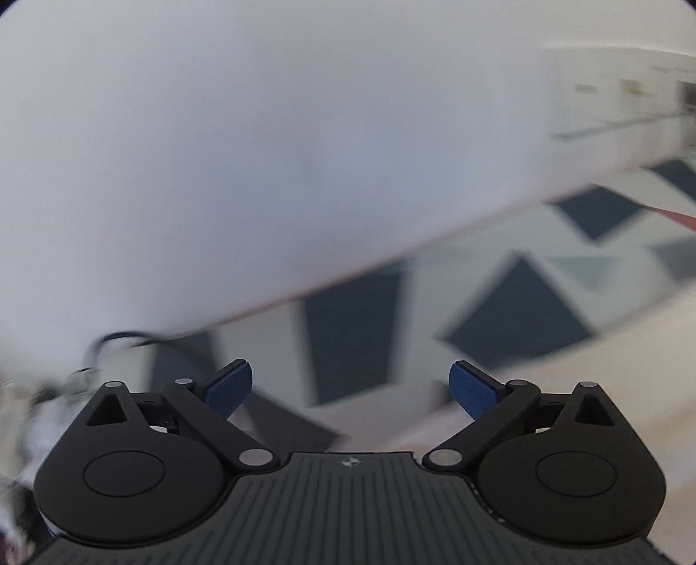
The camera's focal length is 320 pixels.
- I'd like the distance from the camera to point 412,42. Report lengths in millimetres. Return JSON.
- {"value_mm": 190}
- Is point 310,18 more remote from the camera than point 474,58? Return JSON.
- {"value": false}
- Distance, point 474,58 to point 361,350? Report lengths in millimetres. Return JSON.
- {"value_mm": 253}
- How far from the camera would you say point 560,325 is? Report lengths in millimetres. Return JSON.
- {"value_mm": 192}
